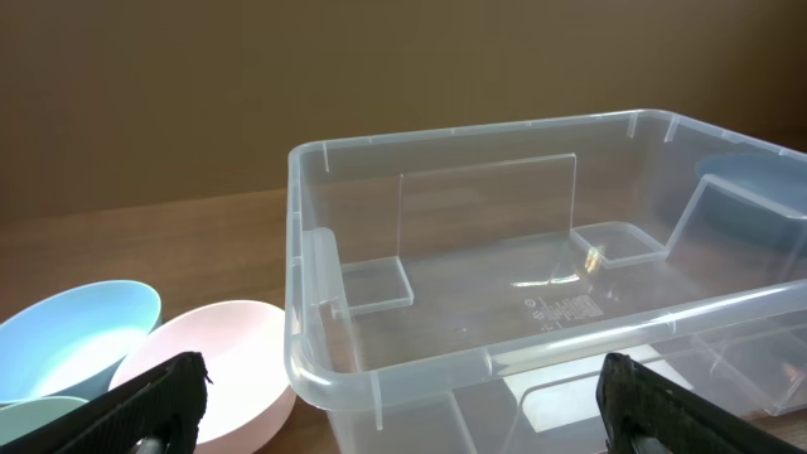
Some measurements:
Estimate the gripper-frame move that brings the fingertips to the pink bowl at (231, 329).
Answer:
In the end effector's own frame, reaching the pink bowl at (231, 329) takes a move of 5.2 in to the left, 5.3 in down and 6.8 in forward.
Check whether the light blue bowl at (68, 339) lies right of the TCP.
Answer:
No
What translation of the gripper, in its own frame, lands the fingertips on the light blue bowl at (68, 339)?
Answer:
It's 10.9 in to the left, 6.1 in down and 7.3 in forward in the gripper's frame.
